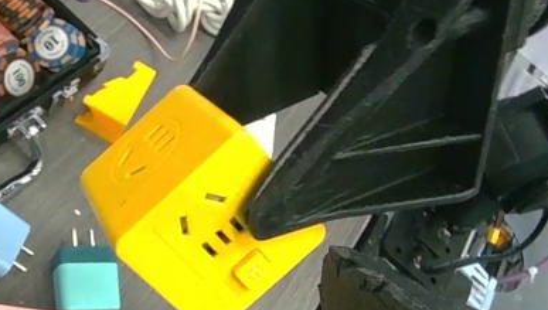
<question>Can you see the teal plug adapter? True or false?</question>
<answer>true</answer>
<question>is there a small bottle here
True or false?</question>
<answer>false</answer>
